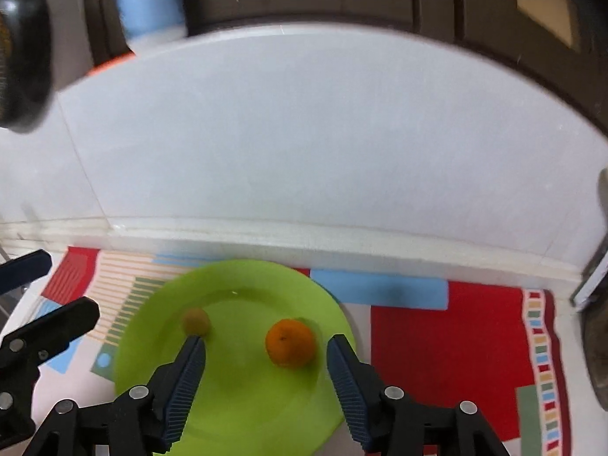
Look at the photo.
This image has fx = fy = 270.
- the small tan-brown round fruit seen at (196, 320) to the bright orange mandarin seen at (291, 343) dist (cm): 9.0
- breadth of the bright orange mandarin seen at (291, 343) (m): 0.042
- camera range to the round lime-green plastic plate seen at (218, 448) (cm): 17.2
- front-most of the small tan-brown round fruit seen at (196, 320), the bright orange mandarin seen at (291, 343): bright orange mandarin
